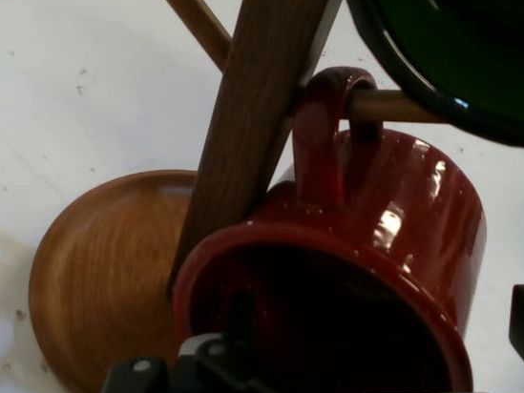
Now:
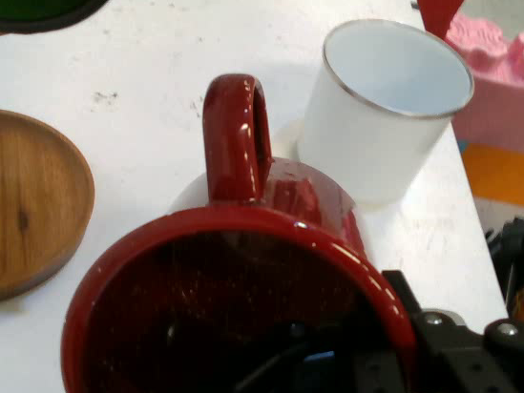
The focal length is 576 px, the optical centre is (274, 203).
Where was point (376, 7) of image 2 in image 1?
out of view
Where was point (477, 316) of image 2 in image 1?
out of view
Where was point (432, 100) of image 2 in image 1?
out of view
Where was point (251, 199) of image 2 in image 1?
moved
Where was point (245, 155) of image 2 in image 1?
moved
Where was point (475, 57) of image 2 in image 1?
out of view
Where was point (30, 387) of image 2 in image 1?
out of view
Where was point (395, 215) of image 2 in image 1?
out of view
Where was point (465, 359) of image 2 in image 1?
on the gripper
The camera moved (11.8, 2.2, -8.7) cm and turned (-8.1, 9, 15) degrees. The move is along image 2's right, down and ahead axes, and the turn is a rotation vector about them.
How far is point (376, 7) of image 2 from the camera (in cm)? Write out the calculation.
In image 1: out of view, so can't triangulate
Depth ≈ 64.2 cm
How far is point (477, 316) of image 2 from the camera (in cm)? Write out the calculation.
In image 1: out of view, so can't triangulate
Depth ≈ 40.1 cm
